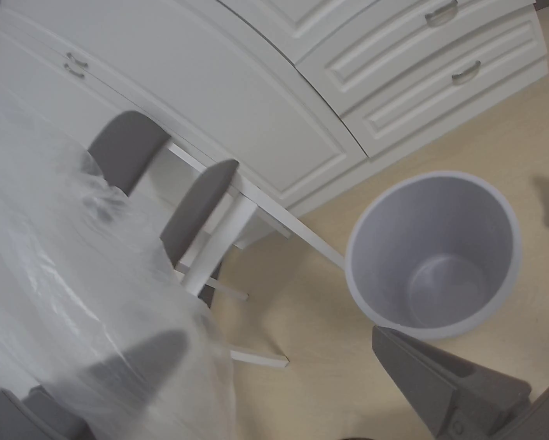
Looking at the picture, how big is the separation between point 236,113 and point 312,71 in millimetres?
242

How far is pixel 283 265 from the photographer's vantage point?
0.776 meters

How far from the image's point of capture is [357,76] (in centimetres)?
43.1

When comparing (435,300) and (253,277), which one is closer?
(435,300)

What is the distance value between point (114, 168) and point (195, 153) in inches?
10.76

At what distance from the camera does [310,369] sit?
1.461ft

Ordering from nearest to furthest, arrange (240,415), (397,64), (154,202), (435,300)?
(435,300)
(397,64)
(240,415)
(154,202)

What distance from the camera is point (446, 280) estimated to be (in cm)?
32.8

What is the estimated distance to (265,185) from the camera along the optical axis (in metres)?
0.748

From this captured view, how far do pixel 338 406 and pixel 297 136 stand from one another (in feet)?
2.384

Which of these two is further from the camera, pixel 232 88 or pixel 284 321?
pixel 284 321

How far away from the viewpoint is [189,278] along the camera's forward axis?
34.2cm

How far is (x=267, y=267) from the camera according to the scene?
84.7 cm

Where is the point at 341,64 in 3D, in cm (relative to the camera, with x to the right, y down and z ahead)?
(16.3, -38.5, 41.6)

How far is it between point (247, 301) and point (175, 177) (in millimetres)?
592

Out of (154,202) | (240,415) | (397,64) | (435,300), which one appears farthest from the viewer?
(154,202)

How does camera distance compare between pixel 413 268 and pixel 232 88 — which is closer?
pixel 413 268

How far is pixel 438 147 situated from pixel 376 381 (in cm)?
66.7

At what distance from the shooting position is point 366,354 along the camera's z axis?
373 mm

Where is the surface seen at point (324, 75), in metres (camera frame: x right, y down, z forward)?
(0.126, -0.367, 0.442)

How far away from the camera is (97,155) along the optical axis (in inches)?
19.22

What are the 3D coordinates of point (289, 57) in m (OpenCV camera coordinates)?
(0.036, -0.408, 0.427)

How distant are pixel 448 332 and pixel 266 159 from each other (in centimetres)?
64.2
